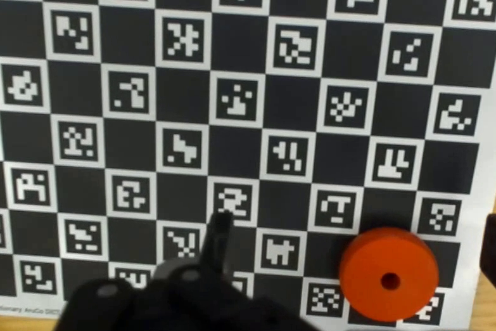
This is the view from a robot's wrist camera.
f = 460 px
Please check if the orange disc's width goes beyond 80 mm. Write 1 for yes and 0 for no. 0
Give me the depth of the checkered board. Around 165 mm.
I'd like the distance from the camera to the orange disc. Around 174 mm.
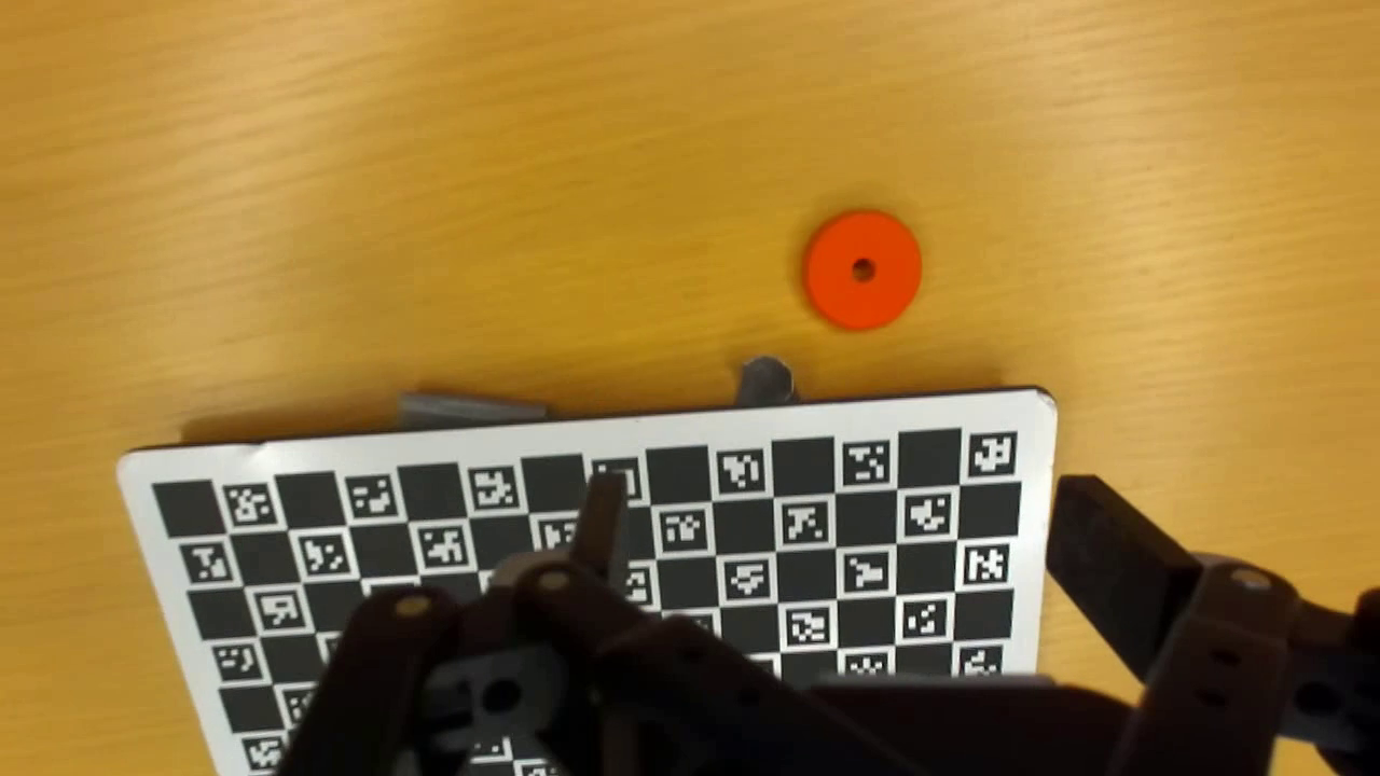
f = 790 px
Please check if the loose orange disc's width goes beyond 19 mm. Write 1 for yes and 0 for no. 1
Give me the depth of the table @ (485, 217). Around 253 mm.
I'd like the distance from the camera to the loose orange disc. Around 252 mm.
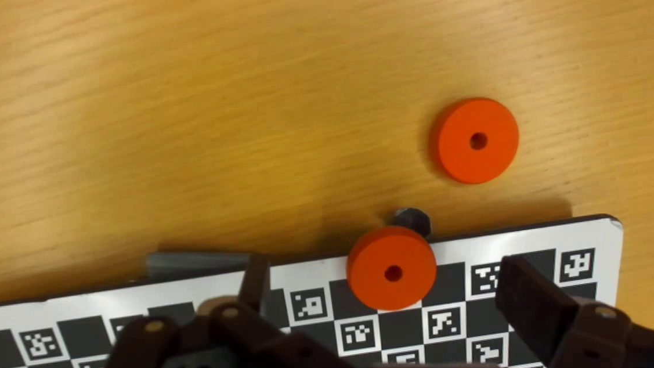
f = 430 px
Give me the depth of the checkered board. Around 184 mm.
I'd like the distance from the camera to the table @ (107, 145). Around 187 mm.
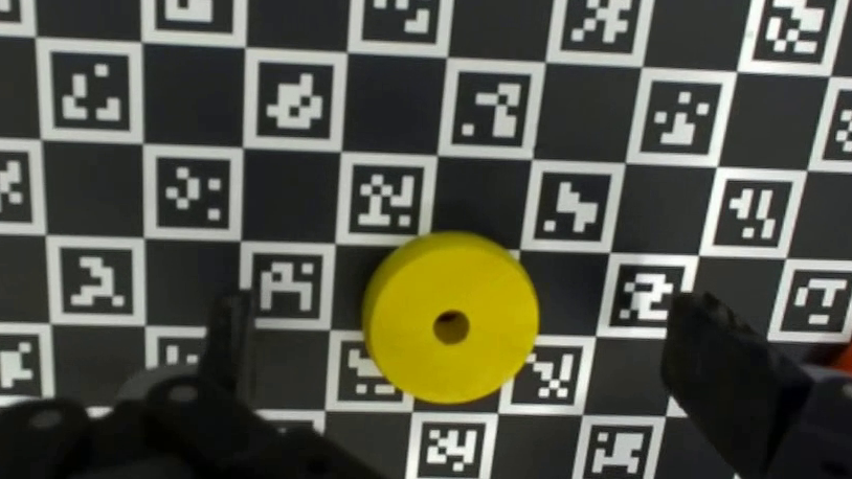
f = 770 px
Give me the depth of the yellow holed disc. Around 156 mm.
